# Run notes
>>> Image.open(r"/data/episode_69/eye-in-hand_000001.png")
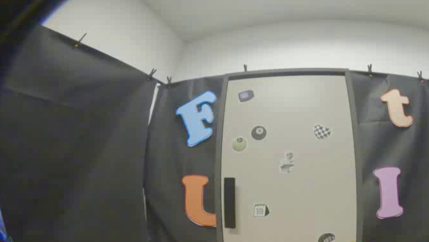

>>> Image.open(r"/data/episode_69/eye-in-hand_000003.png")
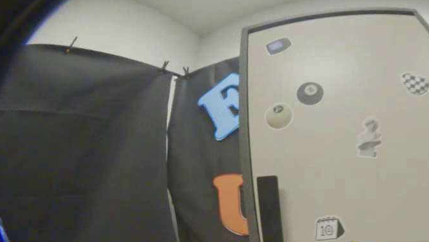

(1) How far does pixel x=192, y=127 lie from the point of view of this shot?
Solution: 130.5 centimetres
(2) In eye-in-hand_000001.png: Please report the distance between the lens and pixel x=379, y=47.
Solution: 128.6 centimetres
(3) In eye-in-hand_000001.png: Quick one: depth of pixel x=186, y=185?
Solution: 123.9 centimetres
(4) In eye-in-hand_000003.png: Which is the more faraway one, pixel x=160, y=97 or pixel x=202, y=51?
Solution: pixel x=202, y=51
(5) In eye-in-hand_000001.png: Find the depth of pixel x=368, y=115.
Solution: 93.1 centimetres
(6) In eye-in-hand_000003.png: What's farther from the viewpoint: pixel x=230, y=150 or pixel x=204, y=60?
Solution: pixel x=204, y=60
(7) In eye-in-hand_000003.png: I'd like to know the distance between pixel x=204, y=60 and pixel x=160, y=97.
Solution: 71.6 centimetres
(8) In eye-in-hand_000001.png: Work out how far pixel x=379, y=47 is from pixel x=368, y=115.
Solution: 98.1 centimetres
